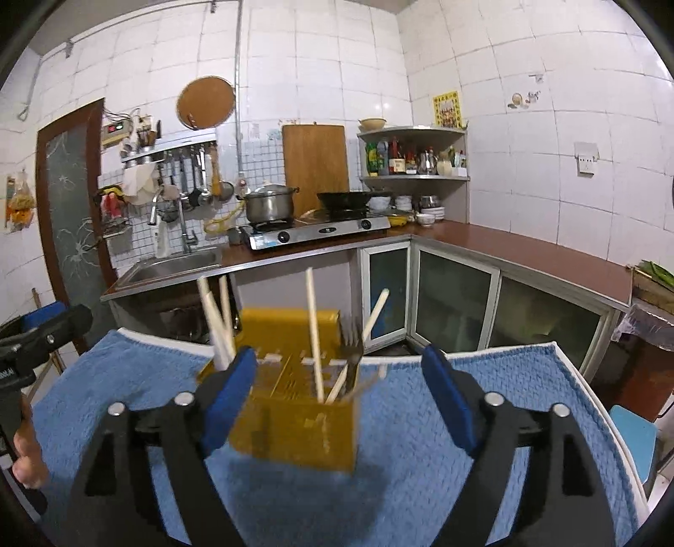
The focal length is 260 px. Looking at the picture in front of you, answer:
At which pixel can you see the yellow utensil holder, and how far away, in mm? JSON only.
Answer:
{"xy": [295, 417], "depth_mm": 199}

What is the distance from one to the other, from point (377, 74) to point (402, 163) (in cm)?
82.7

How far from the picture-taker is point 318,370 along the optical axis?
24.0 cm

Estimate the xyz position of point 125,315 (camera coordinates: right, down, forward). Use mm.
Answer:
(-943, 174, 858)

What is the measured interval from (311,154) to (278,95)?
470 mm

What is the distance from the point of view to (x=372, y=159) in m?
1.660

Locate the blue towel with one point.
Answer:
(483, 379)

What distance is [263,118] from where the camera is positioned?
134.1 centimetres

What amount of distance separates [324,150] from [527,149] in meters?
1.263

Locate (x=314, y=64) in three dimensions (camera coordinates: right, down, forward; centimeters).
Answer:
(-15.9, -146.3, 133.7)

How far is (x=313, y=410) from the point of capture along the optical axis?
192 millimetres

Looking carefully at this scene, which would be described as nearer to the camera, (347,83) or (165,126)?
(165,126)

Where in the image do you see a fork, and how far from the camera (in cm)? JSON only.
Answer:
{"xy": [351, 349], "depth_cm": 24.7}

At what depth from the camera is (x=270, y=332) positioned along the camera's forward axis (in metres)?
0.263

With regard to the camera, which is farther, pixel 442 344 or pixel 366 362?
pixel 442 344

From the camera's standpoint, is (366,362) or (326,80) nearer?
(366,362)

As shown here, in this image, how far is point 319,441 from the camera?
0.209 m

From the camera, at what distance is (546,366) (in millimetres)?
320

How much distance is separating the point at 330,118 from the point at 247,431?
1.787m

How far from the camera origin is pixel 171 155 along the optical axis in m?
1.132
